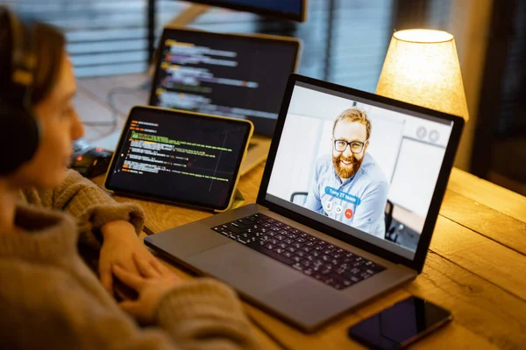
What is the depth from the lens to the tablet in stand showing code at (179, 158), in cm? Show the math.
Edge pixels: (113, 152), (239, 176)
Physical span parallel to the image plane ≈ 25.4 cm
Span in the image = √((239 − 113)² + (176 − 152)²) = 128 px
Focal length ≈ 630 px
Depth = focal length × physical span ÷ span in the image = 630 × 25.4 ÷ 128 = 125.0 cm
